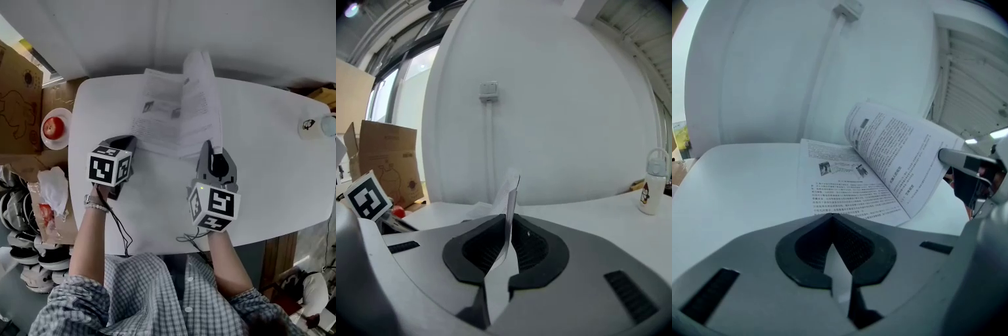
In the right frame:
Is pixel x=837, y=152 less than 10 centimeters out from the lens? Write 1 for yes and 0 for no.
0
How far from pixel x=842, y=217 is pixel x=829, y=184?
They're about 0.083 meters apart.
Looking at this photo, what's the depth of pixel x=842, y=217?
Depth: 0.099 meters.
